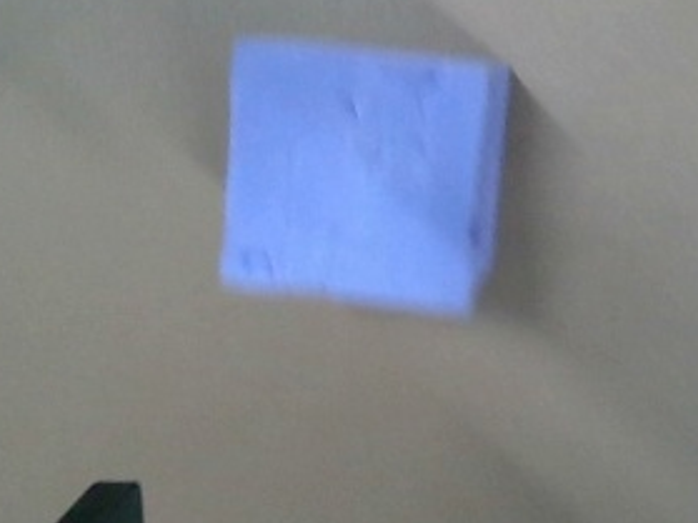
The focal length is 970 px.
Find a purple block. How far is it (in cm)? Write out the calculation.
Position in the image: (364, 151)
Edge pixels: (349, 301), (373, 49)
Apparent size = √((373 − 349)² + (301 − 49)²) = 253 px
Actual size ≈ 6.1 cm
Distance = focal length × actual size / apparent size = 970 × 6.1 / 253 = 23.4 cm
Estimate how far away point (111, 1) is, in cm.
29.0
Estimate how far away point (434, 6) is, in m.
0.283
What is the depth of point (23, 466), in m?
0.313
